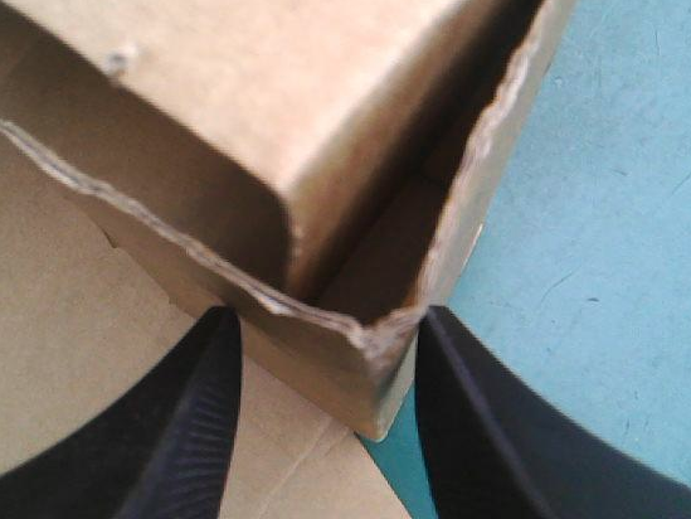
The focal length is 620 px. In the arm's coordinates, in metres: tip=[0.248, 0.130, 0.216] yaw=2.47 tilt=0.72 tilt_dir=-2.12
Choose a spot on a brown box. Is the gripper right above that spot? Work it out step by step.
Brown box: pixel (282, 103)
Going straight down, the gripper lands at: (355, 385)
Error right in the picture ≈ -0.001 m
Error up in the picture ≈ 0.022 m
Picture right, in the arm's axes = (cos(yaw), sin(yaw)) = (cos(2.47), sin(2.47)) = (-0.783, 0.622)
Picture up, in the arm's axes = (-sin(yaw), cos(yaw)) = (-0.622, -0.783)
Move = error right × picture right + error up × picture up = -0.001 × (-0.783, 0.622) + 0.022 × (-0.622, -0.783) = (-0.013, -0.018) m
Target = tip + move = (0.248, 0.130) + (-0.013, -0.018) = (0.235, 0.112) m
Distance to move = √((-0.013)² + (-0.018)²) = 0.022 m
Lined up (within 0.02 m)? 0.022 ≥ 0.02, so no
